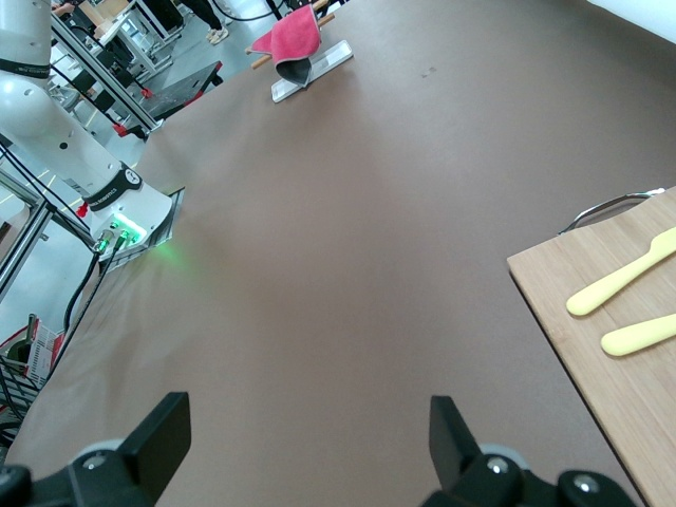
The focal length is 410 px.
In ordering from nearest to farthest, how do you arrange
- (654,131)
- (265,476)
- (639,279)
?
(639,279)
(265,476)
(654,131)

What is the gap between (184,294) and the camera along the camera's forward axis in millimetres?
747

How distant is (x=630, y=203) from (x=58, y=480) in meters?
0.526

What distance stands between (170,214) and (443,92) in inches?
26.42

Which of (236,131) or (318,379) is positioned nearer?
(318,379)

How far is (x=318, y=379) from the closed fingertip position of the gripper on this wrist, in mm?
347

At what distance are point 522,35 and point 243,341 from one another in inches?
28.35

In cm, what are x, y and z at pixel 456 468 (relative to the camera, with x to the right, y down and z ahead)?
(3.3, 6.0, 11.4)

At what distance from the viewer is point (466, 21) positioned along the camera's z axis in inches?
34.01

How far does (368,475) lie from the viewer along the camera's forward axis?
403mm

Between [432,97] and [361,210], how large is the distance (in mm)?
276

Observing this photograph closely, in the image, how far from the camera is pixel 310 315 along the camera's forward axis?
22.39 inches

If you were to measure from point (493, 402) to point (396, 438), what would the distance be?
10.3 centimetres

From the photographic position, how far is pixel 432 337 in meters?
0.461

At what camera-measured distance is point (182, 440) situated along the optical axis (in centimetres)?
14.3

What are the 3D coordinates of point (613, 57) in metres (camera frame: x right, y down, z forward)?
(0.397, -0.288, 0.590)

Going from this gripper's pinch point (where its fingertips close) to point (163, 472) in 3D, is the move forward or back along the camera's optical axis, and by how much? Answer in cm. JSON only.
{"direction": "back", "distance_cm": 3.7}

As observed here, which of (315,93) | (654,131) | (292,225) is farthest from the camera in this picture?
(315,93)

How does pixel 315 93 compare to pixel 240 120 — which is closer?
pixel 315 93

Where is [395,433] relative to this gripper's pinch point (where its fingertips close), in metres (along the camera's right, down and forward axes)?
(0.067, 0.122, 0.252)

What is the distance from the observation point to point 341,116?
2.853ft

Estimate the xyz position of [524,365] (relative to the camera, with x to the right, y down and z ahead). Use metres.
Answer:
(0.179, 0.108, 0.396)

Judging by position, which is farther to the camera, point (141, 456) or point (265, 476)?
point (265, 476)

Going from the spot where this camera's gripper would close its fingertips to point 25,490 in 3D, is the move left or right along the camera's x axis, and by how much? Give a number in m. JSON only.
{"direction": "left", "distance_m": 0.066}

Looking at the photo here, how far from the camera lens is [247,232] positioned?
76.9 cm

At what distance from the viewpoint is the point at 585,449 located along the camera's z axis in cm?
33.4

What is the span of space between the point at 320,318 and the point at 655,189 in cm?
41.7
